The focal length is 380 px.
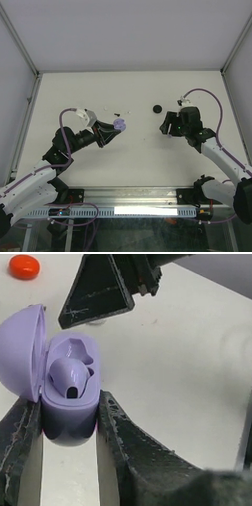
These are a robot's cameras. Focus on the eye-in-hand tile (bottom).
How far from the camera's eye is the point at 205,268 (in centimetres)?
78.0

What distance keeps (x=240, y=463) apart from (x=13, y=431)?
0.421 m

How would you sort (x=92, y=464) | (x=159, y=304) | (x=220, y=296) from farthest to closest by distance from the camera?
(x=220, y=296) → (x=159, y=304) → (x=92, y=464)

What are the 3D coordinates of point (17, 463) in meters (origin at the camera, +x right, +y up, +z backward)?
(-0.023, -0.018, -0.080)

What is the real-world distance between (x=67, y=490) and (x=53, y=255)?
1.380 feet

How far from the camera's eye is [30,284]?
56.6 cm

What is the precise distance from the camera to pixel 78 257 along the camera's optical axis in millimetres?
654

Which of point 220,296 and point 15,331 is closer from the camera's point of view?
point 15,331

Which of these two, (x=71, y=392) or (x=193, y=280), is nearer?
(x=71, y=392)

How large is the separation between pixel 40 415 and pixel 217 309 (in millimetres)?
602

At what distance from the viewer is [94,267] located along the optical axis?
0.332 metres

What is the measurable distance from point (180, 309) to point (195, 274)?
0.131 m

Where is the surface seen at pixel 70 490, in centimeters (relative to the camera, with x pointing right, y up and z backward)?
(-5.6, -11.0, -38.1)

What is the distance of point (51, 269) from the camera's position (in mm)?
606

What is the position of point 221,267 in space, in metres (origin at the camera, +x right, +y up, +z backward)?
(0.188, 0.225, -0.767)

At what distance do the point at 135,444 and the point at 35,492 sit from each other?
36mm

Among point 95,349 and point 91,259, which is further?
point 91,259

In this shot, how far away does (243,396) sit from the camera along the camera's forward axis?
0.554m

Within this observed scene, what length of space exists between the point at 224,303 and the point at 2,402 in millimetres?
453

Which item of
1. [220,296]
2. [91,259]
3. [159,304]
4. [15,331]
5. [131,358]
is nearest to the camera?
[15,331]

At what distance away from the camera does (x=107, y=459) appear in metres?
0.103

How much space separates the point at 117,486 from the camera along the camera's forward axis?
0.078 m

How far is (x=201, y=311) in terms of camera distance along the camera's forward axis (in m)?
0.659
